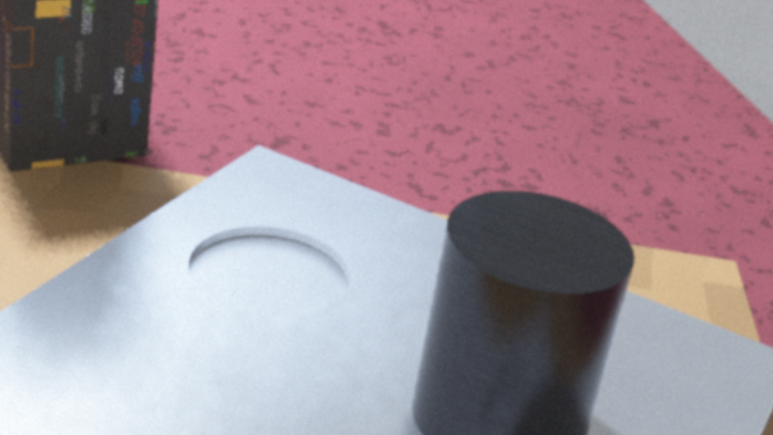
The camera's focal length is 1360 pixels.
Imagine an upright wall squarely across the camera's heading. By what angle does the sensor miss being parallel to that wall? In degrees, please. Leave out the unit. 30
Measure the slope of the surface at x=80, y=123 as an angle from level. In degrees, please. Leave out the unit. 90
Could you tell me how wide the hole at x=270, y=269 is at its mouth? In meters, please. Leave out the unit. 0.046
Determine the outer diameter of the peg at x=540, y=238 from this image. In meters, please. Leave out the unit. 0.045
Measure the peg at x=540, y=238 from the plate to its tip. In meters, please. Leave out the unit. 0.054
